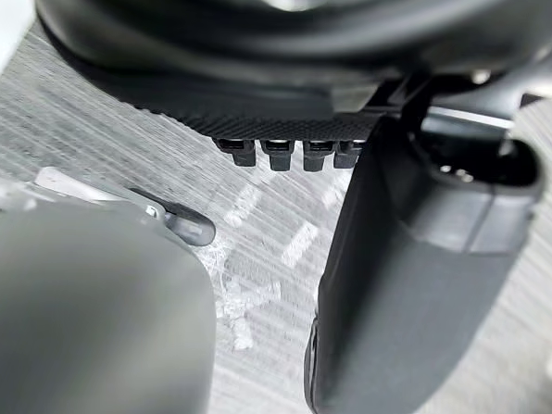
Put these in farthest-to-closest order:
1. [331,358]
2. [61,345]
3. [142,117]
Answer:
1. [142,117]
2. [61,345]
3. [331,358]

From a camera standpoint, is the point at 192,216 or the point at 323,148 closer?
the point at 323,148

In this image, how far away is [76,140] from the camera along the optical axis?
1.795 ft

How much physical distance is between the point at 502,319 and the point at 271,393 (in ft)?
2.270

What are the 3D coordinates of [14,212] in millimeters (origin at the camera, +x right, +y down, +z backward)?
(-141, 3, -159)

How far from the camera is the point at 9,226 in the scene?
13.5 cm

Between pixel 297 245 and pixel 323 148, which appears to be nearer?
pixel 323 148

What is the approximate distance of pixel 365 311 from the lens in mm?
57

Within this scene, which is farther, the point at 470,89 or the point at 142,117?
the point at 142,117

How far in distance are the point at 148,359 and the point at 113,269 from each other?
5.5 centimetres

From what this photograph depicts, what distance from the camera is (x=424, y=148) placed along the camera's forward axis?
0.162 feet

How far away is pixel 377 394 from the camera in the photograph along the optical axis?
6.8 cm

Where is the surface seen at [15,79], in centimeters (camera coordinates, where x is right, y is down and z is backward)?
(-46.3, -22.7, -52.8)

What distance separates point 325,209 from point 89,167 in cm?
48.2

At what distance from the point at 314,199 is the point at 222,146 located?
52.8cm

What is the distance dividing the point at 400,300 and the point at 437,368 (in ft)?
0.079

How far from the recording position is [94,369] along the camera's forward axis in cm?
9.7

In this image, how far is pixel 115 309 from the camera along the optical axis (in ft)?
0.408

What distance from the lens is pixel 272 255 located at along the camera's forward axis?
0.630 metres

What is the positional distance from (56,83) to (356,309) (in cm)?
67.8

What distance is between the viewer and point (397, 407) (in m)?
0.069

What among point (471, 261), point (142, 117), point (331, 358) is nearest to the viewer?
point (471, 261)

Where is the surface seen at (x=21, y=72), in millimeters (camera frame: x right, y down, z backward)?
(-452, -239, -528)
